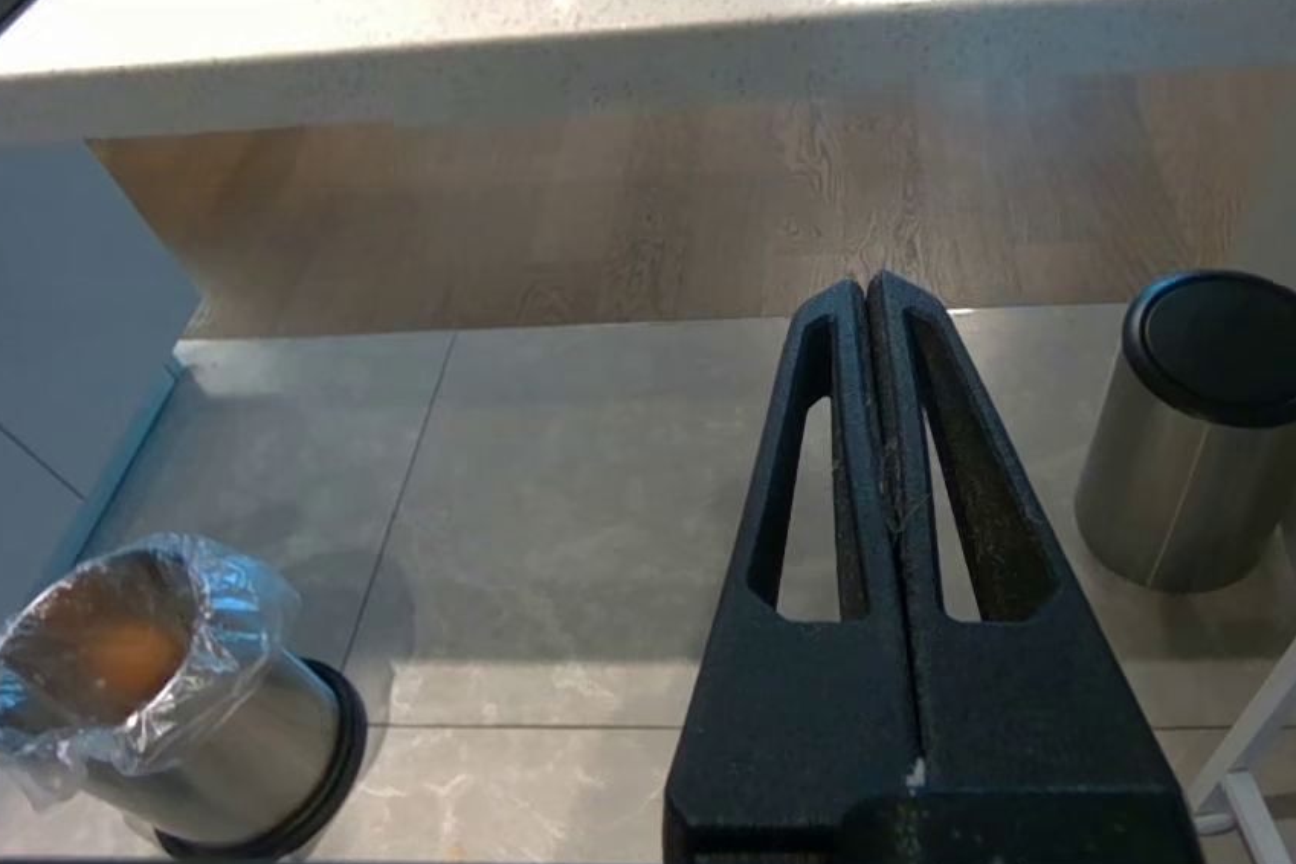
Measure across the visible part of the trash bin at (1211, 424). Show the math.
True size ≈ 35.3 cm
Endpoints: (1166, 590), (1252, 277)
Apparent size = √((1252 − 1166)² + (590 − 277)²) = 325 px
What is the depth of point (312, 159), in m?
1.732
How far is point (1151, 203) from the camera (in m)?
1.487
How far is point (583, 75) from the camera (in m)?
0.430
